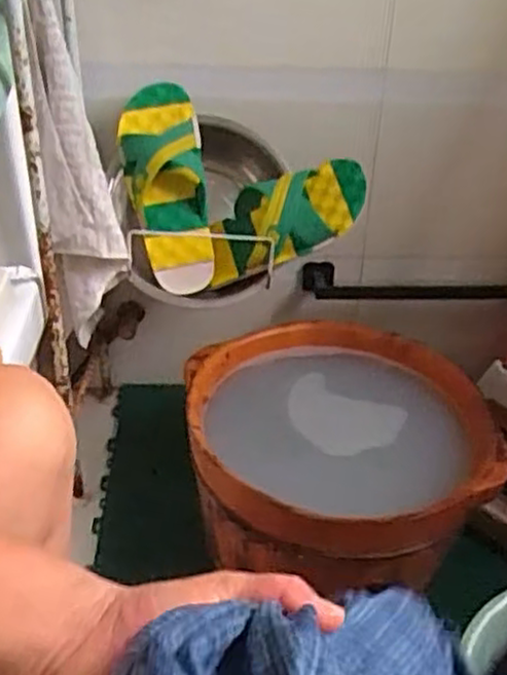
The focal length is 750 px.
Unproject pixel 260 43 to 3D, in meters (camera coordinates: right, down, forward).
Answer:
(0.009, -0.385, 0.975)

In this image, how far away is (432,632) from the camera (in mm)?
393

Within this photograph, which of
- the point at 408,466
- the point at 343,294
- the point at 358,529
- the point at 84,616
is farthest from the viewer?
the point at 343,294

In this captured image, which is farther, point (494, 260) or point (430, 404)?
point (494, 260)

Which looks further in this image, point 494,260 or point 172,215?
point 494,260

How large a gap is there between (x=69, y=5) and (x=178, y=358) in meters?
0.56

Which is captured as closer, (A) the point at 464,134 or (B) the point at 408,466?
(B) the point at 408,466

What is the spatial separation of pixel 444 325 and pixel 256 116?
1.403 ft

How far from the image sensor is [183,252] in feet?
3.19

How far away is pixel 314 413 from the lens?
38.63 inches

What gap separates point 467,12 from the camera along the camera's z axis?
1.03 metres

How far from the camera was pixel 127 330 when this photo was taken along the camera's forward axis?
1.16 m

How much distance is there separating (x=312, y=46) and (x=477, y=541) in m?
0.71

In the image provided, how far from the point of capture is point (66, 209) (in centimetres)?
85.8

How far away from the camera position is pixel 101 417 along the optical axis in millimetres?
1256

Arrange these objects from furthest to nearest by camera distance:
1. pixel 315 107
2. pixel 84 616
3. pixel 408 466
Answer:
pixel 315 107 > pixel 408 466 > pixel 84 616

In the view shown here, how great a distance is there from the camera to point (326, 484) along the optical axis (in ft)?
3.15

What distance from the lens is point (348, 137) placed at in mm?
1069

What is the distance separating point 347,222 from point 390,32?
1.053 feet

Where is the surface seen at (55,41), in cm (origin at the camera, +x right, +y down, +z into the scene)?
(-20.5, -30.6, 77.2)

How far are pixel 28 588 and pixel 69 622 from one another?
0.081ft

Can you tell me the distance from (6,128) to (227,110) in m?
0.35

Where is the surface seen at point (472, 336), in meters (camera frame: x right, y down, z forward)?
(0.337, -0.002, 1.152)
